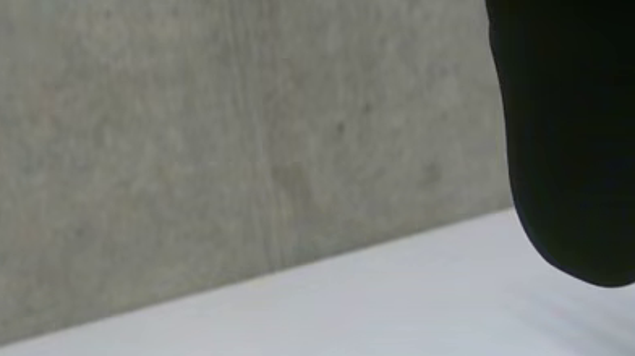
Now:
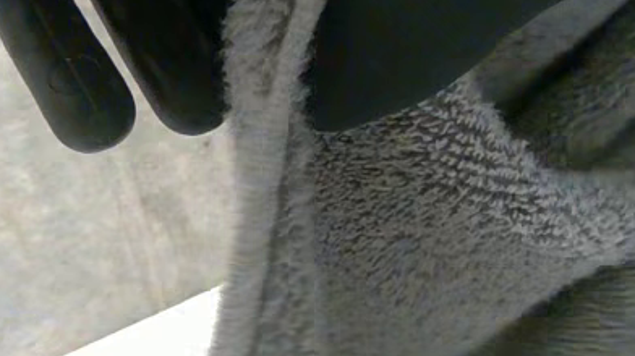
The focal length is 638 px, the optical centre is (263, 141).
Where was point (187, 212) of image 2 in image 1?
[311, 187]
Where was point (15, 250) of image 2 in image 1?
[162, 199]
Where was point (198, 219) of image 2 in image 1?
[321, 195]
